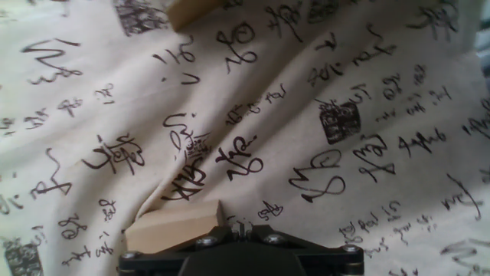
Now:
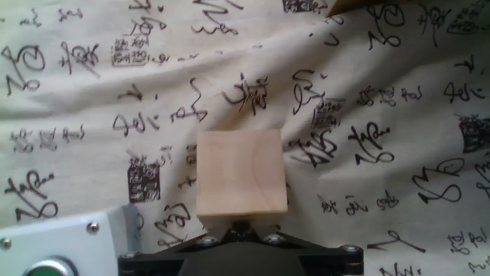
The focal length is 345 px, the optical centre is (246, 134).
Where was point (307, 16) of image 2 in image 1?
[154, 35]
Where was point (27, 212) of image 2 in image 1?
out of view
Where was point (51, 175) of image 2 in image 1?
out of view
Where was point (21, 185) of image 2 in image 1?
out of view
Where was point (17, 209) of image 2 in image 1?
out of view
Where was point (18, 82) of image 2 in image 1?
out of view
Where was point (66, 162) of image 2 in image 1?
out of view
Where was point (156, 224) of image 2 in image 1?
out of view
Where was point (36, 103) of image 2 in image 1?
out of view
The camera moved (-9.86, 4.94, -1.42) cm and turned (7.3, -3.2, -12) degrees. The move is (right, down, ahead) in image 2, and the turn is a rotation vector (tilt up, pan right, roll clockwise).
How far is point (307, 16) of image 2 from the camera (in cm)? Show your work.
Match in image 1: (154, 35)
Lens distortion: small
Without the rotation = (154, 35) rotated by (-7.3, 3.2, 12) degrees = (194, 68)
Shift in x = 194 − 307 = -113 px
Pixels from centre = 194 − 246 = -52 px
Depth = (focal length × move right − pixels from centre × move ahead) / shift = (345 × (-9.86) − (-52) × (-1.42)) / (-113) = (-3401.7 − 73.84) / (-113) = -3475.54 / (-113) = 30.8 cm
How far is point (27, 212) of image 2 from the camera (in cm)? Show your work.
Match in image 1: out of view, so can't triangulate
Depth by eye ≈ 28.1 cm
